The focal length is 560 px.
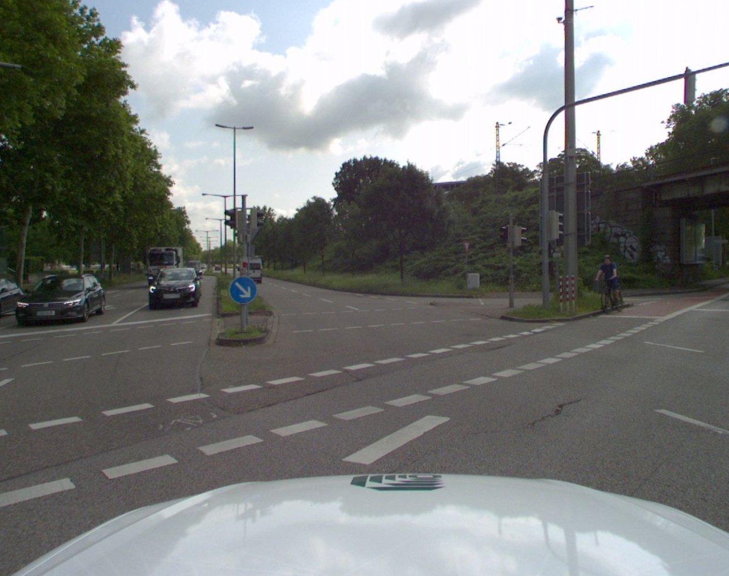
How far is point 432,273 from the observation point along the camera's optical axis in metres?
39.4

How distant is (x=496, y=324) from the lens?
14641mm

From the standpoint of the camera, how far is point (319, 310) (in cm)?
2047

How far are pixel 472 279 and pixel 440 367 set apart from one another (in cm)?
2472

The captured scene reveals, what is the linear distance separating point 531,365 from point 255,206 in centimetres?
1057

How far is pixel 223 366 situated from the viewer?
9.37 metres

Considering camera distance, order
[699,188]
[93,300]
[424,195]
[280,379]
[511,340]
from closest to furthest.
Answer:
[280,379] → [511,340] → [93,300] → [699,188] → [424,195]

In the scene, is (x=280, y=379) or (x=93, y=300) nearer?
(x=280, y=379)

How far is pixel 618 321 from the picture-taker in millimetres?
14561

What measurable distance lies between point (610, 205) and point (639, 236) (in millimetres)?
3635

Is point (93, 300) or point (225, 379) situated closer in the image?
point (225, 379)

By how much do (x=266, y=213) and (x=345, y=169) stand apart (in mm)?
57706

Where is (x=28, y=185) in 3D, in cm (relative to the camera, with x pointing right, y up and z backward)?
(-2000, 611, -3391)

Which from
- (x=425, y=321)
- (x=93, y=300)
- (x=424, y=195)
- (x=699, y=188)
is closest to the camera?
(x=425, y=321)

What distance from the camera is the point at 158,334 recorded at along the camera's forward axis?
45.4 ft

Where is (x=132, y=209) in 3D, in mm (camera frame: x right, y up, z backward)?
(-19188, 6437, -46815)

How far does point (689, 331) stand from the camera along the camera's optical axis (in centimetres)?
1218

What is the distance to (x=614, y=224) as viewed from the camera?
36717 mm

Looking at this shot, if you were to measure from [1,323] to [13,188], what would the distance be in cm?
1861

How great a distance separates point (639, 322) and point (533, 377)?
8.36 meters

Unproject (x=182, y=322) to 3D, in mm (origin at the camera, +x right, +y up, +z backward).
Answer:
(-5442, -987, -17041)

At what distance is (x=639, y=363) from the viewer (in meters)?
8.40
